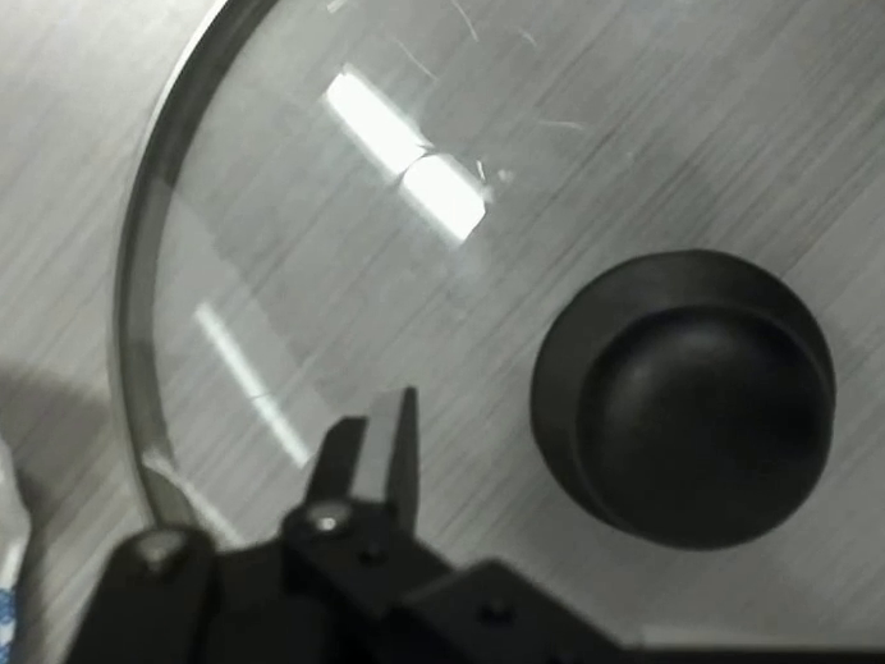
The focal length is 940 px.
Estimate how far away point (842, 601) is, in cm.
22.8
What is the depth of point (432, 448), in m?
0.225
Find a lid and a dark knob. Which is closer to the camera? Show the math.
Lid: at (568, 64), depth ≈ 20.7 cm
Dark knob: at (681, 381), depth ≈ 15.8 cm
Comparison: 15.8 < 20.7
Answer: dark knob
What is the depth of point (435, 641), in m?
0.091
